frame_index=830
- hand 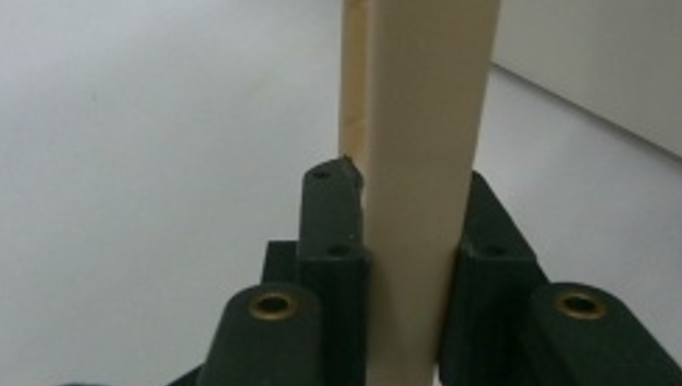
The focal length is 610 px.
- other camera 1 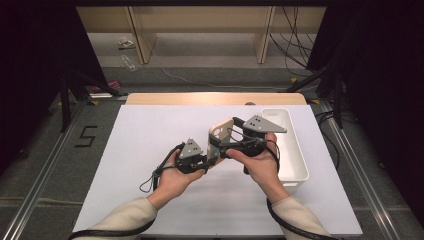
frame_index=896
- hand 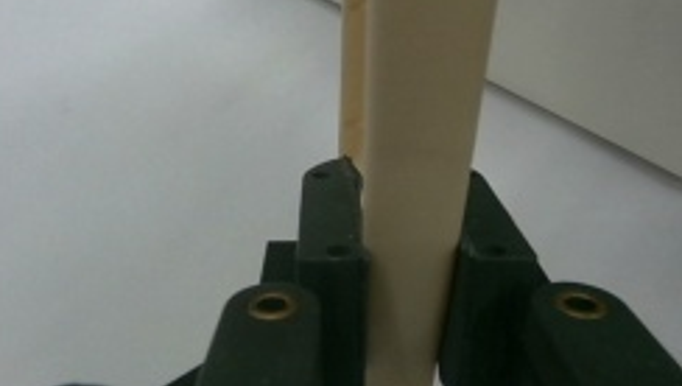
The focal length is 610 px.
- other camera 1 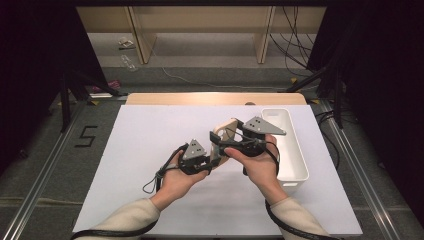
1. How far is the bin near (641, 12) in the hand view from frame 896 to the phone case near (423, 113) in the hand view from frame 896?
about 183 mm
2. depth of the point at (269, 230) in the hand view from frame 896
about 225 mm
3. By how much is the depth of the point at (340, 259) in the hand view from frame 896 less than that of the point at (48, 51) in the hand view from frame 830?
197 mm
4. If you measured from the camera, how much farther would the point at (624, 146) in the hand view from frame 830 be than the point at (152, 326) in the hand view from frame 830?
about 70 mm
